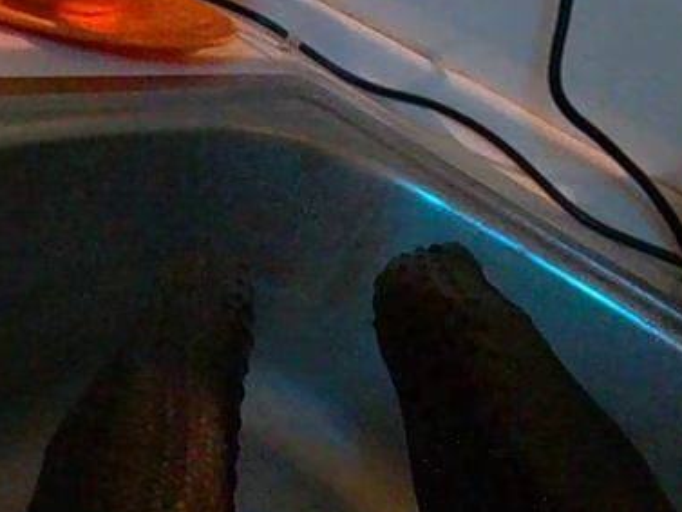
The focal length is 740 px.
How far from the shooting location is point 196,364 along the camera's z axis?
0.072 m

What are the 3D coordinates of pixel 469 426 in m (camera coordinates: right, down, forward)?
(0.012, 0.017, 0.074)

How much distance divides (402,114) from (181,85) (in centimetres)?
16.5

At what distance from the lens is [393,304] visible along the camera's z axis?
9.6cm

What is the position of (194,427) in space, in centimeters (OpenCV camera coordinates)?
(-1.3, 1.6, 6.6)

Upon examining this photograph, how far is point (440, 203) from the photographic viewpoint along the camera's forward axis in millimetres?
380

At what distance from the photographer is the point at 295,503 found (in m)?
0.392

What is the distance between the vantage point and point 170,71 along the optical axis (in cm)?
36.1

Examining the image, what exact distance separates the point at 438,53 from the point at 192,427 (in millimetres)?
434

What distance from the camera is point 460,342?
0.080m

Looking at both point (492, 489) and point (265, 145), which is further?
point (265, 145)

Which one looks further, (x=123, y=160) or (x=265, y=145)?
(x=265, y=145)

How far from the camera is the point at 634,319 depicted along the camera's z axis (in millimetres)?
354

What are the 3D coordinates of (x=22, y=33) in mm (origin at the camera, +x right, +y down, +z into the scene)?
(-146, -102, 315)

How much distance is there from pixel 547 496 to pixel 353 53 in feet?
1.451

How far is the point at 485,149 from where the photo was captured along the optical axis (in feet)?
1.482

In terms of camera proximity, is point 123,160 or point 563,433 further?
point 123,160

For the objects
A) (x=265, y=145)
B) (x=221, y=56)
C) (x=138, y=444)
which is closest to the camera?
(x=138, y=444)

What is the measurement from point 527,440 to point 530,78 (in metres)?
0.407

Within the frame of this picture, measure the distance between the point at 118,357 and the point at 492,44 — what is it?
0.419 metres

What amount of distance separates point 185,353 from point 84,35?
0.295 meters

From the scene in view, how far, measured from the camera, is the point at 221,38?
38.5 cm

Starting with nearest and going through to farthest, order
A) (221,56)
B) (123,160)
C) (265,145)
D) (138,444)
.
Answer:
1. (138,444)
2. (123,160)
3. (265,145)
4. (221,56)
